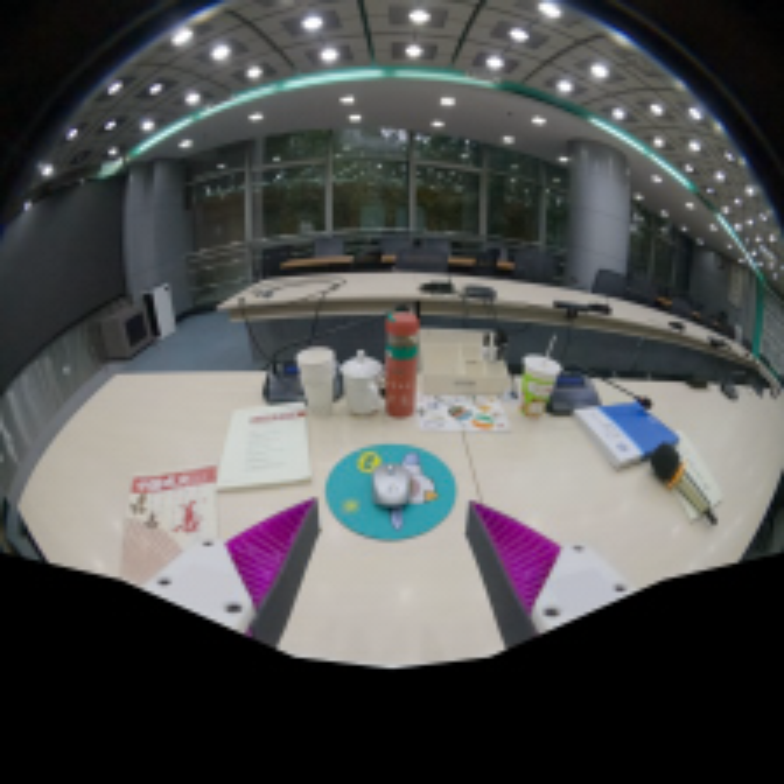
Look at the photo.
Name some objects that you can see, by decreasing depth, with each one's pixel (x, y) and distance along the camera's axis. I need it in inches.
beige storage box: [453, 362]; 30.7 in
sticker sheet: [435, 411]; 27.8 in
white teapot: [362, 376]; 24.6 in
white paper cup: [540, 376]; 24.0 in
white paper cup: [316, 362]; 24.0 in
red thermos bottle: [400, 327]; 23.1 in
white notebook: [264, 446]; 22.5 in
blue book: [628, 432]; 22.5 in
round teal mouse pad: [348, 488]; 19.6 in
white computer mouse: [390, 484]; 18.4 in
sticker sheet: [180, 502]; 16.7 in
red and white booklet: [169, 512]; 15.7 in

